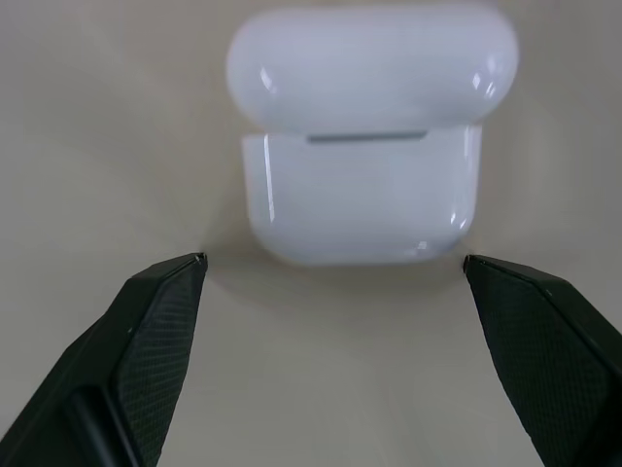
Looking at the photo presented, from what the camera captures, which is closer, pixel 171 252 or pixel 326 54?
pixel 326 54

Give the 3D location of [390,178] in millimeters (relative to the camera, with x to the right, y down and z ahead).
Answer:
(15, -11, 73)

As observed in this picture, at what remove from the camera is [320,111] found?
0.227 feet

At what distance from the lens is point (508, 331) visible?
7.9 cm

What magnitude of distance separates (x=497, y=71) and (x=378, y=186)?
1.16 inches

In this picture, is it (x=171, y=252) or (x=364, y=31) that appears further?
(x=171, y=252)

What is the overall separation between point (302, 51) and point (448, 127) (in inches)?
1.21

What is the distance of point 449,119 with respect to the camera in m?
0.072

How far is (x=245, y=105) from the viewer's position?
73 millimetres

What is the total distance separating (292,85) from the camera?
68 mm

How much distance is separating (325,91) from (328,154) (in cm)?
1.1

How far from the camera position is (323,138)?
72mm

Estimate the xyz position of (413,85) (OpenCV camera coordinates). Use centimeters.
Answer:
(1.8, -2.6, 6.7)

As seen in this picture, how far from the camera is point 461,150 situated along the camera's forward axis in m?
0.075

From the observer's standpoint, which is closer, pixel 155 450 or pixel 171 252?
pixel 155 450

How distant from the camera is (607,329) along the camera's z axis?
0.203ft

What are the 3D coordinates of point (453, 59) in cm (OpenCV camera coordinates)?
(2.5, -3.0, 6.5)

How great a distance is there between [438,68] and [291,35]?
0.085 feet

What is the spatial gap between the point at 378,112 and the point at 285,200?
0.024 m

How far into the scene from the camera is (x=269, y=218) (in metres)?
0.081

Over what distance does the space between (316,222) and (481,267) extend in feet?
0.147
